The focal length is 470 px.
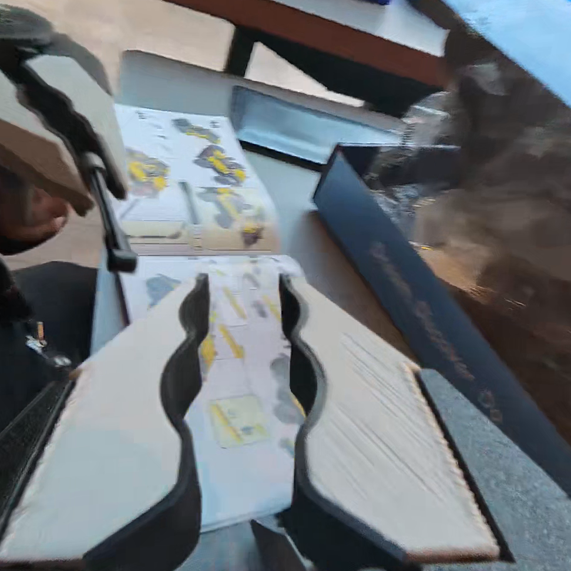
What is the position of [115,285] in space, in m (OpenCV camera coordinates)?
(-0.111, 0.001, 0.300)

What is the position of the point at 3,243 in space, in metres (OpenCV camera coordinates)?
(-0.167, -0.023, 0.269)

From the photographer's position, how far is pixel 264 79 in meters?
1.83

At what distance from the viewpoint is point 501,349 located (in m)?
0.33

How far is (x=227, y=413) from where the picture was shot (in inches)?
10.42

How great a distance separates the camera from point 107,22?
211.8 centimetres

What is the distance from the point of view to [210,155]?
0.41 metres

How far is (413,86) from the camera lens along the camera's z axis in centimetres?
64.6

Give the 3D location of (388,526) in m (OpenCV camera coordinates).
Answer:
(0.014, 0.034, 0.065)

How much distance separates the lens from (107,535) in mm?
60

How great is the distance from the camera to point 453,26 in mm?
347

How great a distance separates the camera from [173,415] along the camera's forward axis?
0.282 ft

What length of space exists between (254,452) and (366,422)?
188 mm
